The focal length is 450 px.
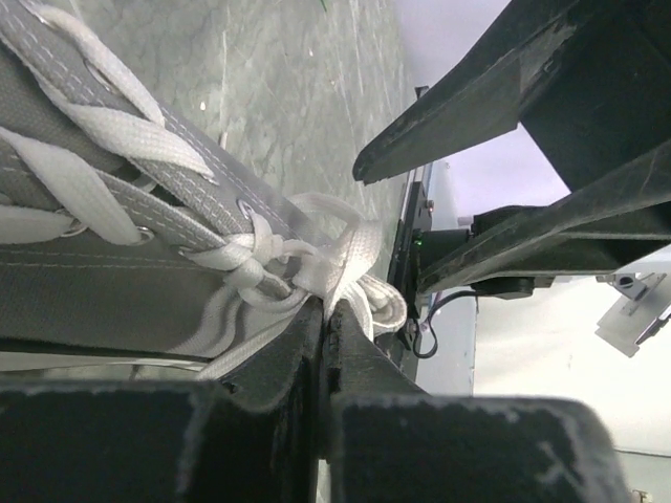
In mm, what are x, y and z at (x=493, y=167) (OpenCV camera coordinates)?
(260, -138, 735)

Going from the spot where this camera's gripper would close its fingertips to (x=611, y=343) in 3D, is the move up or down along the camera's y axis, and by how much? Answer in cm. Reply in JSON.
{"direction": "down", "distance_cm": 15.1}

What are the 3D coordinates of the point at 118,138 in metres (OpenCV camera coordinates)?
(-0.047, -0.024, 0.099)

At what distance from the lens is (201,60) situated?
0.208 m

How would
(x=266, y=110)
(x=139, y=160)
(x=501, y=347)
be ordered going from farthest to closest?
(x=501, y=347) > (x=266, y=110) > (x=139, y=160)

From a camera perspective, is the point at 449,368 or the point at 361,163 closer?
the point at 361,163

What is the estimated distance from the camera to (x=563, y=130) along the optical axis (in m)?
0.156

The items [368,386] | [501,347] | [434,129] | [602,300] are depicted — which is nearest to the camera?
[368,386]

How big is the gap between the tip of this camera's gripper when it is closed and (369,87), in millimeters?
322

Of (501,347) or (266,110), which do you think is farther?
(501,347)

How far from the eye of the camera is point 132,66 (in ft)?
0.566

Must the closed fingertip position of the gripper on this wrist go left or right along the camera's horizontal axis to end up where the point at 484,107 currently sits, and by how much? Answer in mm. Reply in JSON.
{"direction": "right", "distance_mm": 47}

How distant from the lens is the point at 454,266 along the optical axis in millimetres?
120

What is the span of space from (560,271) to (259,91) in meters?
0.184

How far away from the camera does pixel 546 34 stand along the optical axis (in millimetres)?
115

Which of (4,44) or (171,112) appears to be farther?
(171,112)

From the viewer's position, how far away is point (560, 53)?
13.1 centimetres

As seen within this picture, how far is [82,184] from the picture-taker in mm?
93

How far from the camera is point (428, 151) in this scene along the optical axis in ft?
0.460

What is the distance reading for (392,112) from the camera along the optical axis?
1.603ft

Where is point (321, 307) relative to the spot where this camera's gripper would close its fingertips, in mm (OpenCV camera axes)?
(-3, -2, -17)

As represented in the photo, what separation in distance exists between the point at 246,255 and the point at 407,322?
344 millimetres

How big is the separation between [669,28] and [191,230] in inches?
5.50

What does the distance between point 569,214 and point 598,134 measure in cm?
5.7

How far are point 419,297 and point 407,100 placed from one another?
9.64 inches

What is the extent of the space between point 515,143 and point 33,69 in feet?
2.321

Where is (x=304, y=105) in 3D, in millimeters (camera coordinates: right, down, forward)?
(-20, -96, 300)
